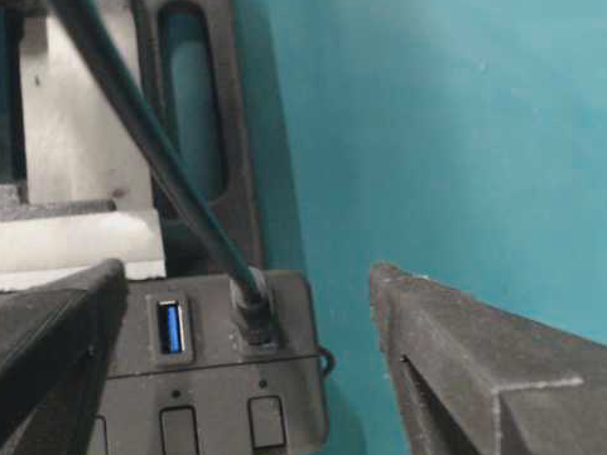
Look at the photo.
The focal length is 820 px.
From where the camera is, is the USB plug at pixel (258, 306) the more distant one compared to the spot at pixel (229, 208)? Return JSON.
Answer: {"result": false}
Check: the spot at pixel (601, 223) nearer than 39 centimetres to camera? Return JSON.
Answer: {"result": true}
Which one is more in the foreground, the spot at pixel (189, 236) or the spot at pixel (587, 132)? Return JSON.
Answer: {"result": "spot at pixel (189, 236)"}
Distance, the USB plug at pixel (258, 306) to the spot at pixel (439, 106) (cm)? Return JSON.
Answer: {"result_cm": 14}
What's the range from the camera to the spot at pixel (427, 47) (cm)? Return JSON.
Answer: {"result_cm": 29}
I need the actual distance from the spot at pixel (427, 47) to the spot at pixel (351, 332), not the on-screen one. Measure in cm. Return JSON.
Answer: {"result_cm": 10}
